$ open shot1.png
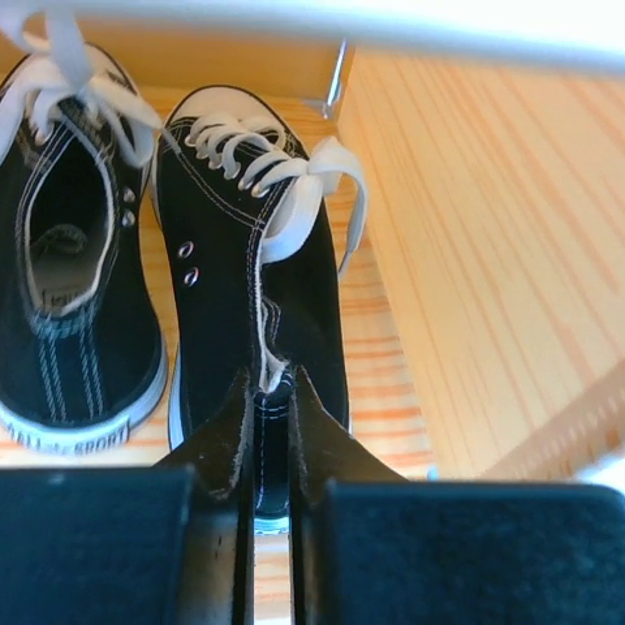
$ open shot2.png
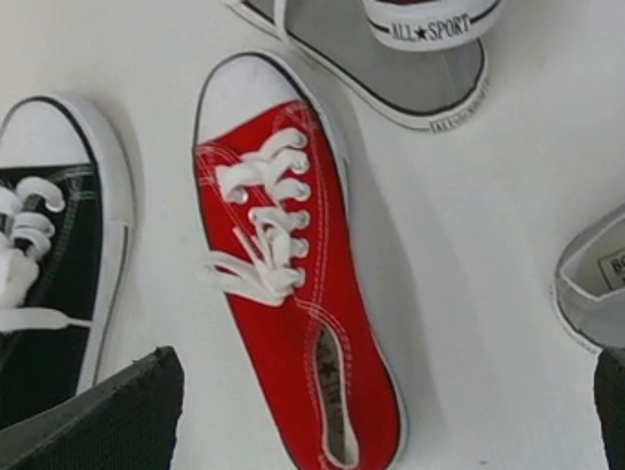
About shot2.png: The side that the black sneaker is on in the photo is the left.
